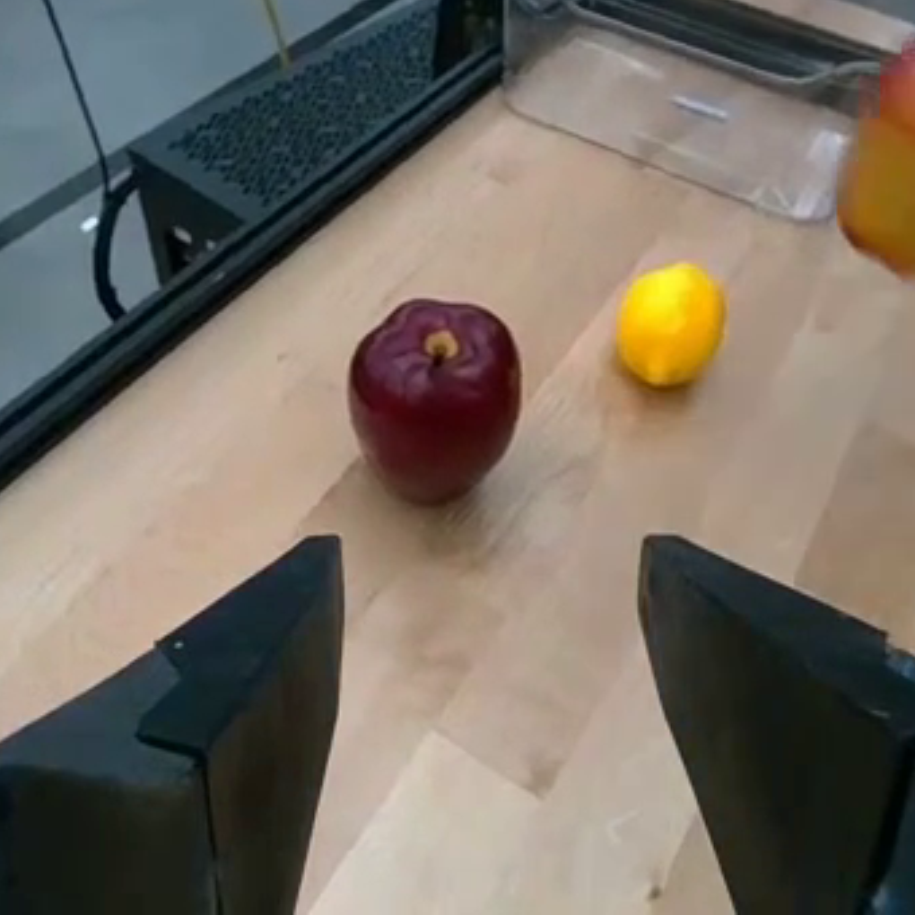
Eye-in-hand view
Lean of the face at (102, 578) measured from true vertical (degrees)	90
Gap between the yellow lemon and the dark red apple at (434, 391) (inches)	3.6
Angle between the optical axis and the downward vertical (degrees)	38
